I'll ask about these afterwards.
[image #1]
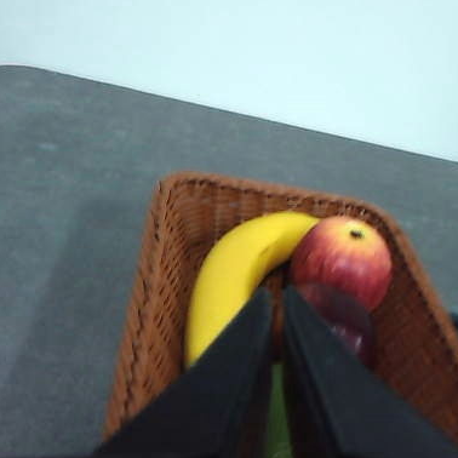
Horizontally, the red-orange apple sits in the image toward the right.
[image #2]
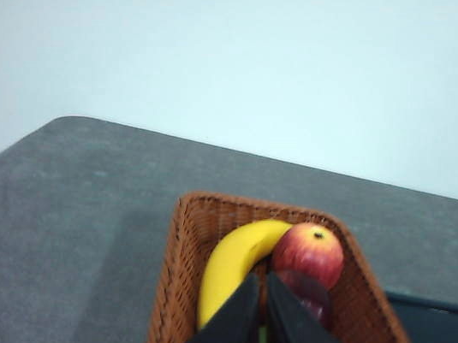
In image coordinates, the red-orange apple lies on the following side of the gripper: right.
